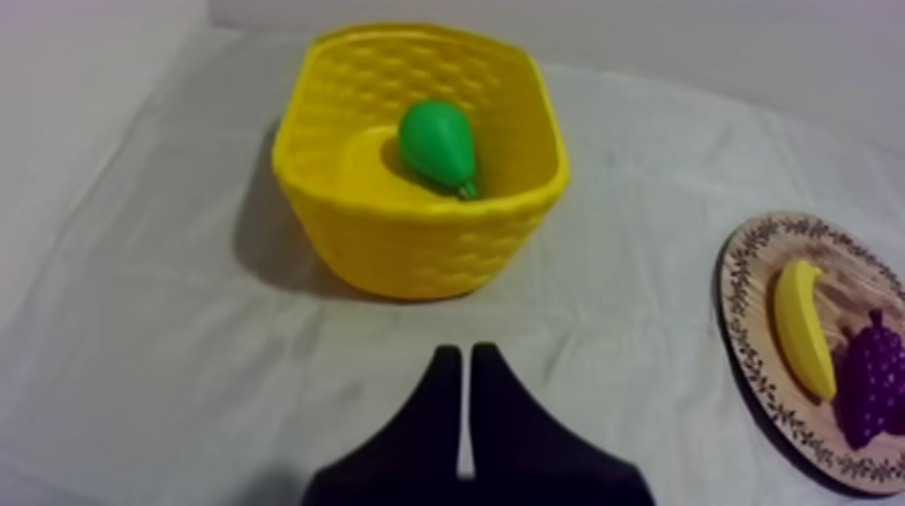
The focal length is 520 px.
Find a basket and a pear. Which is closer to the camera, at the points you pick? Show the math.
Basket: pixel (418, 249), depth ≈ 31.7 cm
Pear: pixel (438, 146), depth ≈ 43.4 cm
Compare the depths: 31.7 < 43.4
Closer to the camera: basket
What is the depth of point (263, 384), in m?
0.323
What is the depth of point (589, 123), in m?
0.562
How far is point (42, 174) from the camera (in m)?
0.353
